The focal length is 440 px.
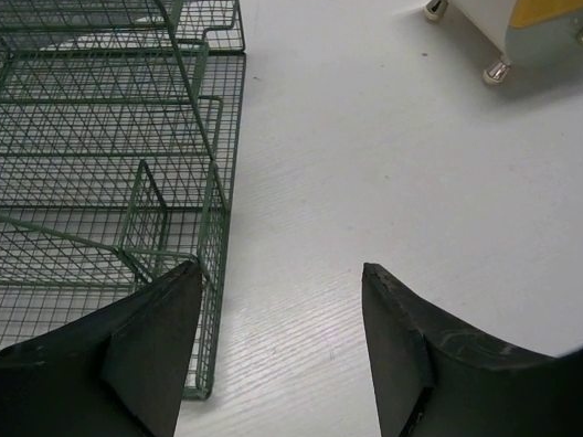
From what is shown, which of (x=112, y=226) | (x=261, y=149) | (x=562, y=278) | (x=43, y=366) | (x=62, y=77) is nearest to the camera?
(x=43, y=366)

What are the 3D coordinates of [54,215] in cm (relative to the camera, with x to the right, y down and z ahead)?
(-24.0, -0.3, 43.9)

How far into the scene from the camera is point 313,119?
0.482 metres

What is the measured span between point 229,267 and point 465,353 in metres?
0.346

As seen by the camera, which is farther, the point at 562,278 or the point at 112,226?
the point at 112,226

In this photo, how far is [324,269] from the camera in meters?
0.398

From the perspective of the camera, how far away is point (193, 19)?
57.1 centimetres

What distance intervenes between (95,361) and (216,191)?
355 millimetres

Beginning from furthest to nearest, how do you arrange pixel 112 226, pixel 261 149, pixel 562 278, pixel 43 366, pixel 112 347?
pixel 261 149 > pixel 112 226 > pixel 562 278 > pixel 112 347 > pixel 43 366

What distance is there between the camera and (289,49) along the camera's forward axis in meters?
0.537

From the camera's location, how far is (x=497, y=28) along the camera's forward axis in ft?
1.385

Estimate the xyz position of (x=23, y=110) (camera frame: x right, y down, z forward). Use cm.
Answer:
(-30.7, -12.4, 49.7)

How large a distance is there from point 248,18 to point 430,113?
0.269 metres

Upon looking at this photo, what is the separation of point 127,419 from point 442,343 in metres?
0.064

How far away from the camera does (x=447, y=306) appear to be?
37.6 centimetres

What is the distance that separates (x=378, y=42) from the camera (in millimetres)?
535

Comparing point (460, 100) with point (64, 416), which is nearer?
point (64, 416)

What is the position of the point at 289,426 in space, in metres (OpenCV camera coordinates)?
(-0.001, 0.164, 0.337)

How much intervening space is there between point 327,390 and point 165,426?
0.262 metres

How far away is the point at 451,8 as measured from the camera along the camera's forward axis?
1.817ft

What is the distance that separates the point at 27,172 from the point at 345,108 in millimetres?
353

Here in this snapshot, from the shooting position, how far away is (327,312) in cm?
37.9

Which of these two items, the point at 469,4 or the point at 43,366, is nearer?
the point at 43,366
